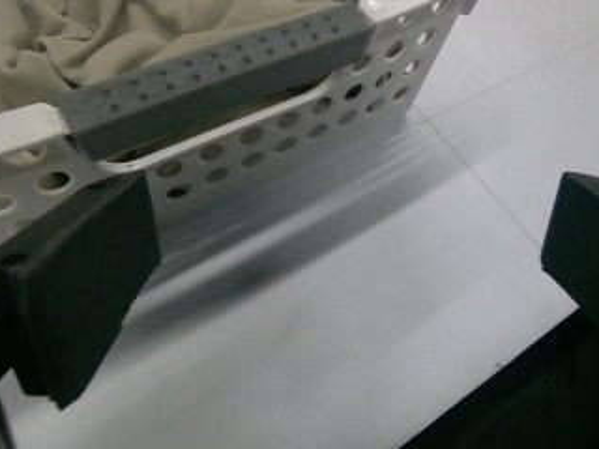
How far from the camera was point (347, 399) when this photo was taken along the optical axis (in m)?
0.141

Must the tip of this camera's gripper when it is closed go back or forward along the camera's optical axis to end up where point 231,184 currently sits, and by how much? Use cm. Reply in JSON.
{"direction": "forward", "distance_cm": 5.6}

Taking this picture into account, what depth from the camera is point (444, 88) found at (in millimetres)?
210

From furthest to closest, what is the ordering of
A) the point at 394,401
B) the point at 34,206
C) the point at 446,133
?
1. the point at 446,133
2. the point at 394,401
3. the point at 34,206

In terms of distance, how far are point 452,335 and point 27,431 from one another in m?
0.149

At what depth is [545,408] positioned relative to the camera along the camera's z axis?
144 millimetres

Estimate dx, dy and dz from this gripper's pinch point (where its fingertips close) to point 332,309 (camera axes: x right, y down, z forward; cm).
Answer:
(0.1, 3.7, 4.8)

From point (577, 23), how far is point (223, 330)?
0.898 ft

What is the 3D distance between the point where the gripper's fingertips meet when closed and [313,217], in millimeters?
66

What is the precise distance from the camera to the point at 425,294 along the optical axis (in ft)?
0.523

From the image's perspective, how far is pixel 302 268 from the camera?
0.163 metres

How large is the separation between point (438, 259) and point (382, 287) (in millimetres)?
28

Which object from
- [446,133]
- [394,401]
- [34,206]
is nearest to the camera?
[34,206]

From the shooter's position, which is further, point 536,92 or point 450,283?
point 536,92

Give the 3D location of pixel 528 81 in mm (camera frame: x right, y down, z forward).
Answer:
(127, -79, 216)

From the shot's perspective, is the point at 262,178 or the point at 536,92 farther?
the point at 536,92

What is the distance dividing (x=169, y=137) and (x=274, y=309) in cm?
7.2

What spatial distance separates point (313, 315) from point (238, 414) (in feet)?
0.140

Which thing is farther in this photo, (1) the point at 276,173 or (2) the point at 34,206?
(1) the point at 276,173

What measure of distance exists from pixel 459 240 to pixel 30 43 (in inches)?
7.98

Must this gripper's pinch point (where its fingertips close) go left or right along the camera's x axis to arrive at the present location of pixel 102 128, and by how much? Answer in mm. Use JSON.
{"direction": "left", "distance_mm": 53}

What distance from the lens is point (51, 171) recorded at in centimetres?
10.9

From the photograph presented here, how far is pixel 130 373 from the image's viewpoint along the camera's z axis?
5.66 inches

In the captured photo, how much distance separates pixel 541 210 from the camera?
7.07 inches

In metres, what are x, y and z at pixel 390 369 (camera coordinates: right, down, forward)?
(0.033, 0.053, 0.146)

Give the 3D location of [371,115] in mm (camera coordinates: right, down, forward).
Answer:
(32, -48, 178)

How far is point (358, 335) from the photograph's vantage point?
0.497 feet
